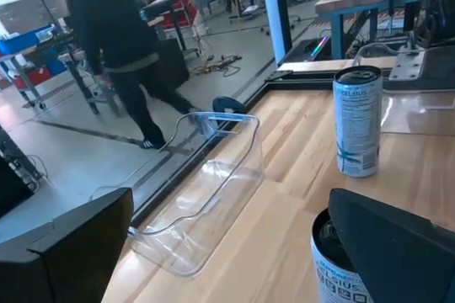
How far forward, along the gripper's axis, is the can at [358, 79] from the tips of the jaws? ~25.3 centimeters.
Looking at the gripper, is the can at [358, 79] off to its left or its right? Right.
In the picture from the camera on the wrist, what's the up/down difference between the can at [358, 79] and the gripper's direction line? Up by 2.7 centimeters.
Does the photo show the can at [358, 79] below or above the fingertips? Above.
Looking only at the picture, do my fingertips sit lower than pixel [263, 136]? Yes.
